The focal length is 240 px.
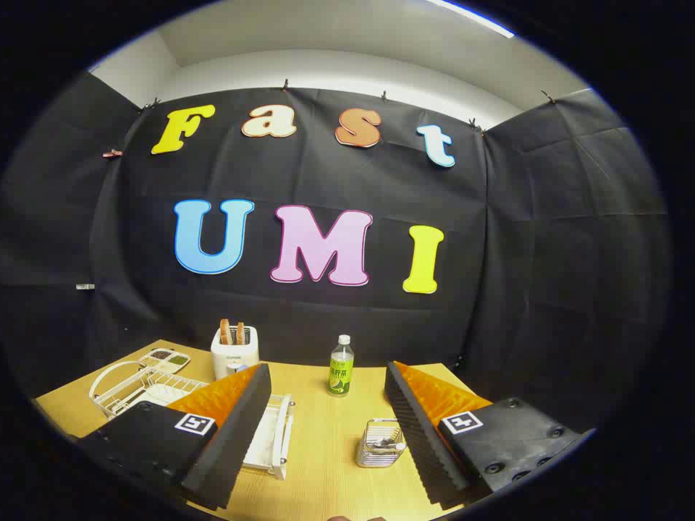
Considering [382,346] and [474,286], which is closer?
[382,346]

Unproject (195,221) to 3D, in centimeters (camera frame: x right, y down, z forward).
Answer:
(-53.7, -16.5, 70.7)

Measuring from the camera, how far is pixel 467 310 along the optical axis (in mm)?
959

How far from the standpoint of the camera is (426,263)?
0.902 meters

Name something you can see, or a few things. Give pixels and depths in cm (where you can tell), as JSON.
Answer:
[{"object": "wooden table", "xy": [319, 449]}, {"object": "small wire basket", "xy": [381, 441]}, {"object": "white toaster", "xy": [234, 351], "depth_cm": 47.7}, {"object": "white wire dish rack", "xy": [153, 387]}, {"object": "green-labelled bottle", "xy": [340, 365], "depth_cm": 53.2}]

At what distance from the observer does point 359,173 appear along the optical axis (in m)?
0.835

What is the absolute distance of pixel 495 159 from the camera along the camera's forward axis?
36.98 inches

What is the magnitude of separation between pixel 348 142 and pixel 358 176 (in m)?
0.177

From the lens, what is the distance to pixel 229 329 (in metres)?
0.562

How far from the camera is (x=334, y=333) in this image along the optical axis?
2.669ft

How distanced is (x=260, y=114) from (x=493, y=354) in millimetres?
1533

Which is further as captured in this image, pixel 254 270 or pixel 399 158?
pixel 399 158

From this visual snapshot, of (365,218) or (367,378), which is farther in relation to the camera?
(365,218)

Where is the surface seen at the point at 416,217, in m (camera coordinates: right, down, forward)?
(0.272, -0.195, 0.890)

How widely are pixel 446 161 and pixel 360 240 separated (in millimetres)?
609

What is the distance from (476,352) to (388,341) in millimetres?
470

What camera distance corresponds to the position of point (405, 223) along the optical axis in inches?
34.53

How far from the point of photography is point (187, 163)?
27.45 inches
